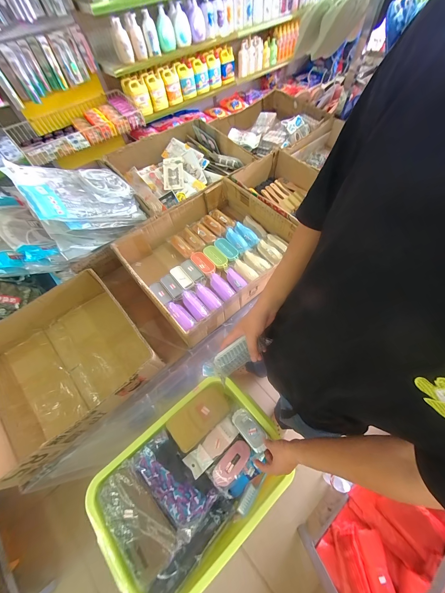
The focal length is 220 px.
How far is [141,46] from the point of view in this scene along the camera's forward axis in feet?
5.802

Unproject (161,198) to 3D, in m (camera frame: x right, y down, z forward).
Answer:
(-0.272, -0.445, 1.066)

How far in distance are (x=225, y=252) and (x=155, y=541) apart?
0.902 m

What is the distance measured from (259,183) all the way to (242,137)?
1.064ft

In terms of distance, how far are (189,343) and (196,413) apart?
0.220m

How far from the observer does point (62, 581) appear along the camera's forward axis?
111.1 cm

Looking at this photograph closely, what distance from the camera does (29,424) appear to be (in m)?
0.671

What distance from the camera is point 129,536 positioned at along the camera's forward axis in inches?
20.66

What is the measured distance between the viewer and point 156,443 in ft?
2.070

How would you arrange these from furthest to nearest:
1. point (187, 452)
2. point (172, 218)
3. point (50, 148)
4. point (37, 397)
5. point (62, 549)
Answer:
point (50, 148), point (62, 549), point (172, 218), point (37, 397), point (187, 452)

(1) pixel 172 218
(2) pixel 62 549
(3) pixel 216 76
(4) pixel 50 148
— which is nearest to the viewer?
(1) pixel 172 218

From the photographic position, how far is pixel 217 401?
26.52 inches

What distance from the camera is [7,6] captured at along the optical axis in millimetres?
1431

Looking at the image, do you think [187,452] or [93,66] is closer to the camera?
[187,452]

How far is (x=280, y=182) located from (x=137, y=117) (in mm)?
1386

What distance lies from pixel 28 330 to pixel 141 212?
59.5 cm

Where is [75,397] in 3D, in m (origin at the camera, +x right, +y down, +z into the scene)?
(-0.454, 0.322, 0.709)

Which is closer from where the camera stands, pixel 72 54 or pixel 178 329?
pixel 178 329

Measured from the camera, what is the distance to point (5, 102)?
62.00 inches

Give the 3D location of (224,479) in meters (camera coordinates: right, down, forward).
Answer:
(0.011, 0.513, 0.582)

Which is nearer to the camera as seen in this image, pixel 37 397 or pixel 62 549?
pixel 37 397

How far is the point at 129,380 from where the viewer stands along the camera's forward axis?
2.055 feet

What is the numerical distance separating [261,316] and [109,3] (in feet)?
7.817
